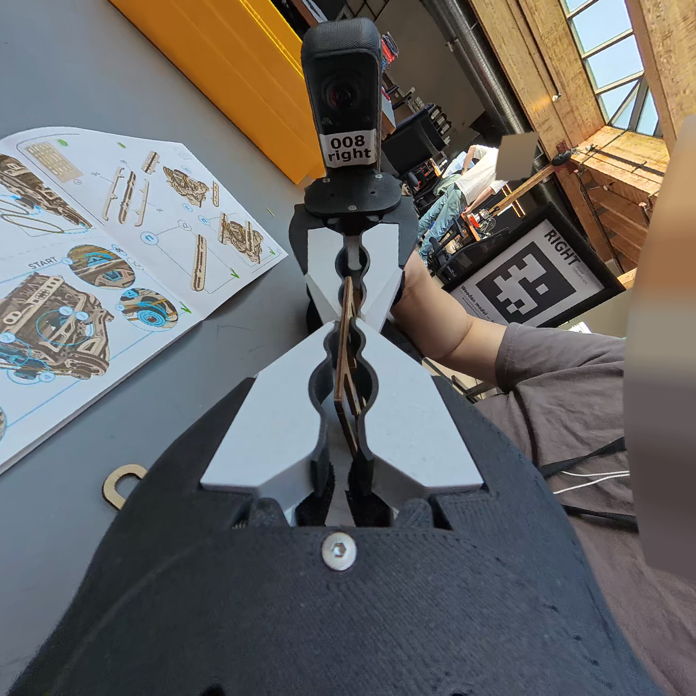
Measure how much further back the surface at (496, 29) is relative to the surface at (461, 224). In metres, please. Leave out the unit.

1.18

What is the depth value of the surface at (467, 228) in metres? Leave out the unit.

3.78

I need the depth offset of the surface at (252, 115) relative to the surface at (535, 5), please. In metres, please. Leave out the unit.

-4.26

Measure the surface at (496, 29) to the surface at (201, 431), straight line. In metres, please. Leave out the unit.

7.72

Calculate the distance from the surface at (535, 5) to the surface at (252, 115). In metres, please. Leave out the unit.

7.37

